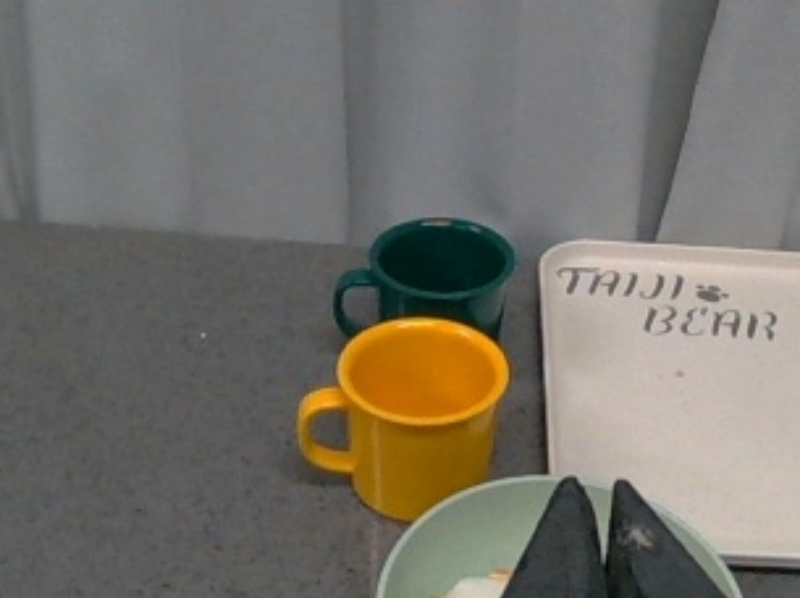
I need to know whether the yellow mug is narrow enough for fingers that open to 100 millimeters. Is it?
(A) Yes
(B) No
A
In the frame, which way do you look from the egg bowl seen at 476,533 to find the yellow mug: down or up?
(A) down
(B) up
B
